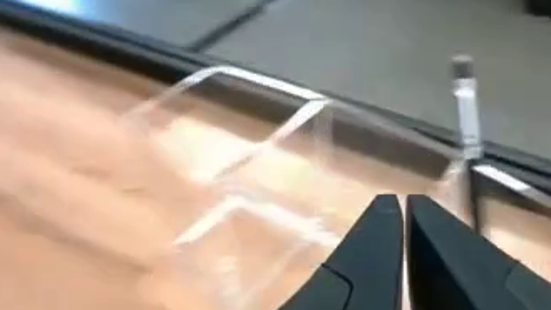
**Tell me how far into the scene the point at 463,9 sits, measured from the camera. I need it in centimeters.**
Estimated at 231.3 cm.

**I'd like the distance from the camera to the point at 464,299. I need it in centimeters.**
6.6 cm, roughly.

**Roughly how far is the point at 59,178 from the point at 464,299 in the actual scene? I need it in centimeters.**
It's about 29.7 cm.

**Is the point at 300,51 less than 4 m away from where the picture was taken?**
Yep

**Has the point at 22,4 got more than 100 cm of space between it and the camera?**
Nope

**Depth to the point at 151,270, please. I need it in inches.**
10.7 in.

